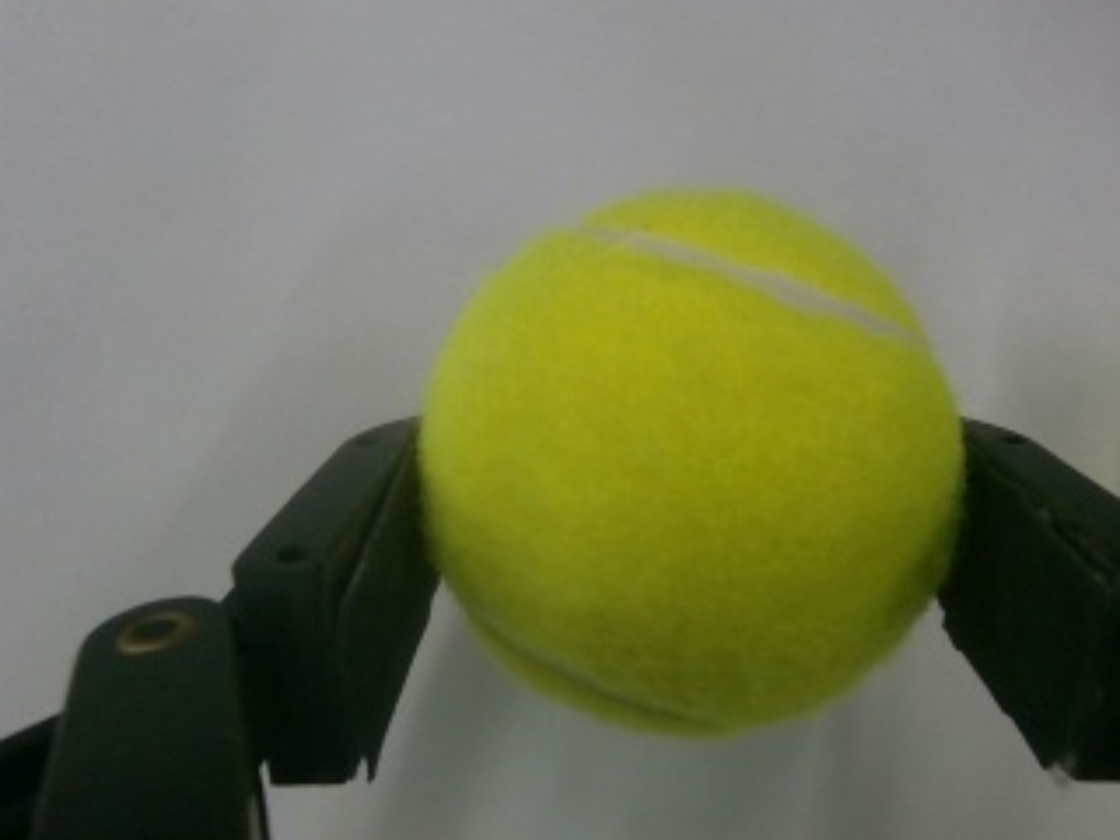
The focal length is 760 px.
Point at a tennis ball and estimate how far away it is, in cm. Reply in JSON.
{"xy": [691, 428], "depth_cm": 7.7}
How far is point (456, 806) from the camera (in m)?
0.133
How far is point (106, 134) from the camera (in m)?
0.167
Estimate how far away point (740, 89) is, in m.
0.197
